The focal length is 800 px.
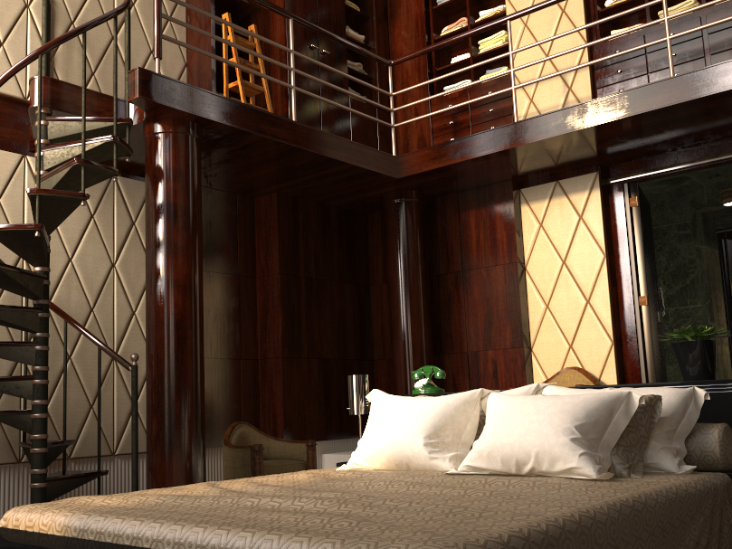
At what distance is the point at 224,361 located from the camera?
559 centimetres

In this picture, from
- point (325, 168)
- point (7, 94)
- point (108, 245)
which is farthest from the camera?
point (325, 168)

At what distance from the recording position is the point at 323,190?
5924 mm

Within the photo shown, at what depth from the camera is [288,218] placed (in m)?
5.95

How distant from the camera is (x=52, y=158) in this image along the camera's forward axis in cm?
406

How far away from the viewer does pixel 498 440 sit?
2503 mm

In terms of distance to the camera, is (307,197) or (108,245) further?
(307,197)

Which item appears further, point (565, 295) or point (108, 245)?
point (565, 295)

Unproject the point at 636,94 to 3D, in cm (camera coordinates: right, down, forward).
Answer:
(154, -103, 469)

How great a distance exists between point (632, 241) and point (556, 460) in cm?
349

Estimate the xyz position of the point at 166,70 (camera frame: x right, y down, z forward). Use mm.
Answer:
(-1388, -1412, 5540)

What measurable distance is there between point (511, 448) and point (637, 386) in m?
0.79

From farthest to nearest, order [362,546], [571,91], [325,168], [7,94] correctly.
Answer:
[571,91] > [325,168] > [7,94] > [362,546]

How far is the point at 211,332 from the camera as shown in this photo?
552cm

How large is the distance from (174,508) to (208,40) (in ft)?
14.0

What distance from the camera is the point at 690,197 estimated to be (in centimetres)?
675

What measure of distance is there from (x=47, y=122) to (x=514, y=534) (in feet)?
11.5

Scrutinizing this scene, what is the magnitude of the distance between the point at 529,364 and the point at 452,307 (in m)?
0.73

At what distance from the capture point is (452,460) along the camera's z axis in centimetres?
266

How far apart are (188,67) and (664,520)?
468 cm

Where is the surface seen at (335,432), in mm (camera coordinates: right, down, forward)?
(-233, 1194, 6023)

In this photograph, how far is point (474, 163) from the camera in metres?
5.44

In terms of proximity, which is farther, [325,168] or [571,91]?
[571,91]
